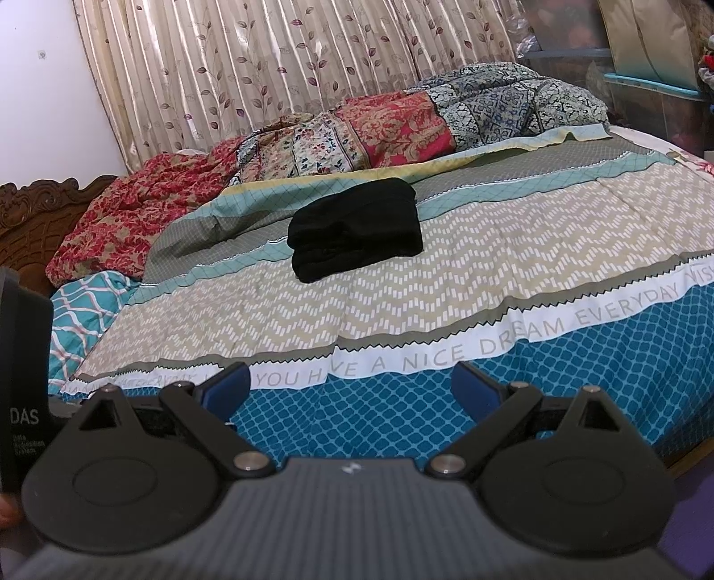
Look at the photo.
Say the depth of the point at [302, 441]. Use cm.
27.0 cm.
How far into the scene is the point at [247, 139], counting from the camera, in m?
1.055 m.
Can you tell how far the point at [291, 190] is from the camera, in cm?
78.1 cm.
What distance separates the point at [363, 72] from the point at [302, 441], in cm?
144.6 cm.
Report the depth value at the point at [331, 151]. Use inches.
31.0 in.
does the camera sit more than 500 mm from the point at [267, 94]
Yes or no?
Yes.
